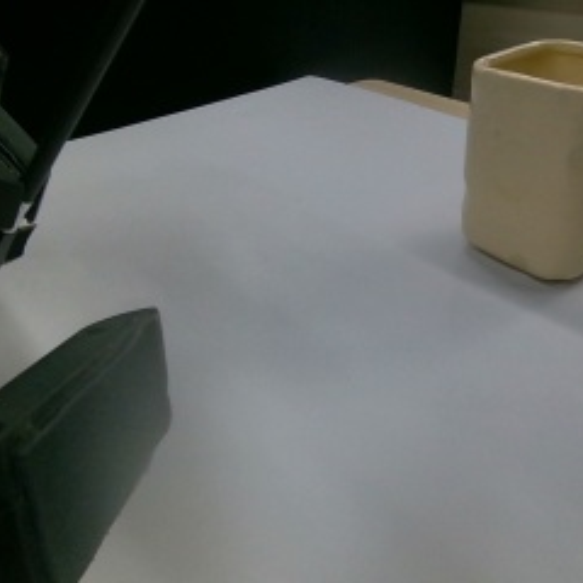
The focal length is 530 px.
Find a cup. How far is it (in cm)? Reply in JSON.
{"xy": [567, 156], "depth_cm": 24.7}
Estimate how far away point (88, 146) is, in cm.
49.9
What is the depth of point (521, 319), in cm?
27.5
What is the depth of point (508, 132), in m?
0.264
